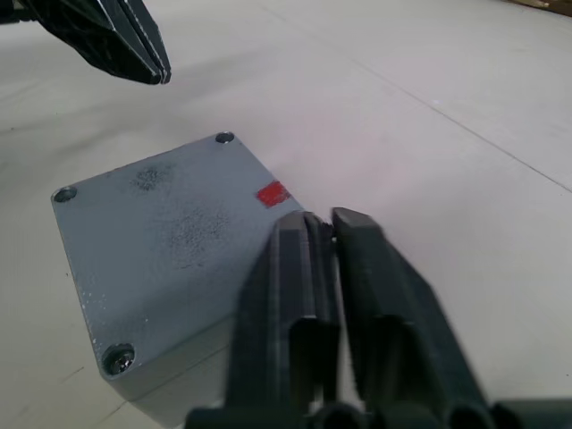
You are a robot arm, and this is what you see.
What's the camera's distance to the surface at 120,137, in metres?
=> 0.239
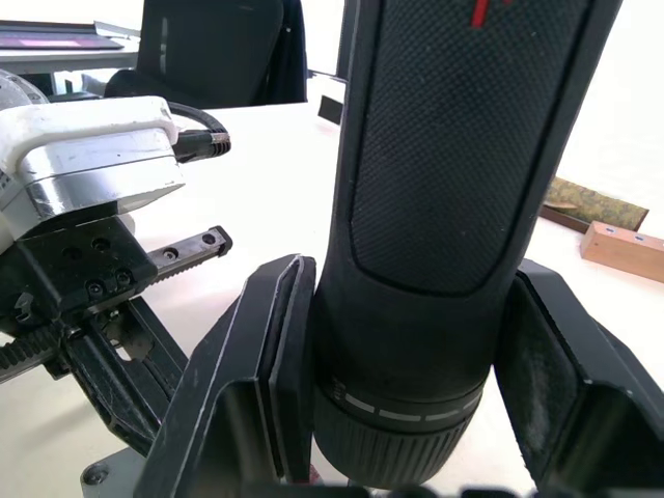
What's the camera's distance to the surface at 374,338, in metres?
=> 0.072
